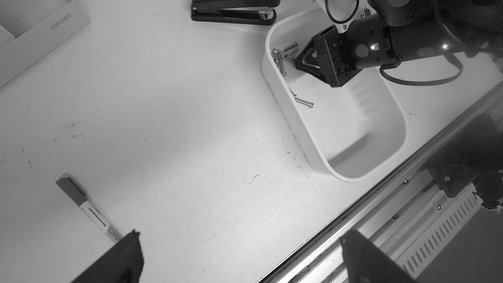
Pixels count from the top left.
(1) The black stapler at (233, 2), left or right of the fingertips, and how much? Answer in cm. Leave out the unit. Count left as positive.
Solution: 1.9
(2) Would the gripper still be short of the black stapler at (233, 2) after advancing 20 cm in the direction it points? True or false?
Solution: true
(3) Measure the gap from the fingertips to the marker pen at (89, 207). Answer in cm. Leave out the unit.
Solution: 27.1
